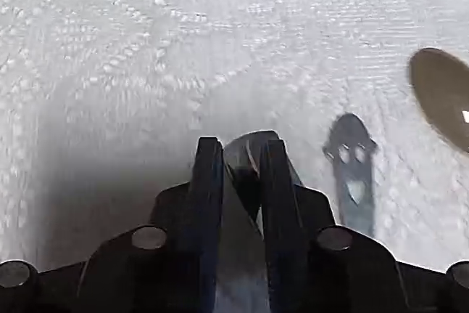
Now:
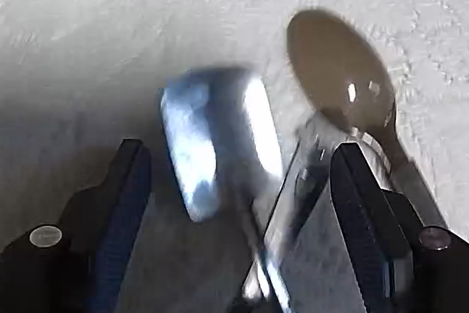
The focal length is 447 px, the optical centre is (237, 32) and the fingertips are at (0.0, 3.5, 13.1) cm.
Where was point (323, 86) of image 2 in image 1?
[444, 114]
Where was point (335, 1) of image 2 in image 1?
[449, 39]
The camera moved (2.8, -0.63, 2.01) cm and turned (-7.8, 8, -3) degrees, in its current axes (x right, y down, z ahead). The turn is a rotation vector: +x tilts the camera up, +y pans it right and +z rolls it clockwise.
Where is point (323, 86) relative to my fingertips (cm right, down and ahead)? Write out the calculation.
In image 1: (444, 114)
Lens distortion: too large to triangulate
Depth by eye ≈ 14.0 cm
Right of the camera = (x - centre x) × depth / focal length = (323 - 237) × 14.0 / 447 = 2.7 cm
Down from the camera = (y - centre y) × depth / focal length = (86 - 32) × 14.0 / 447 = 1.7 cm
Offset = (right, down, depth) - fingertips = (2.7, 1.7, 14.0) - (0.0, 3.5, 13.1) = (2.7, -1.8, 0.9) cm
Between the fingers? maybe
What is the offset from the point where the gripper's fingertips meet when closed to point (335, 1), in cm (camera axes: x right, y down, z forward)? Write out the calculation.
In image 1: (449, 39)
Lens distortion: too large to triangulate
Depth by eye ≈ 15.8 cm
Right of the camera = (x - centre x) × depth / focal length = (335 - 237) × 15.8 / 447 = 3.5 cm
Down from the camera = (y - centre y) × depth / focal length = (1 - 32) × 15.8 / 447 = -1.1 cm
Offset = (right, down, depth) - fingertips = (3.5, -1.1, 15.8) - (0.0, 3.5, 13.1) = (3.5, -4.6, 2.7) cm
Between the fingers? no
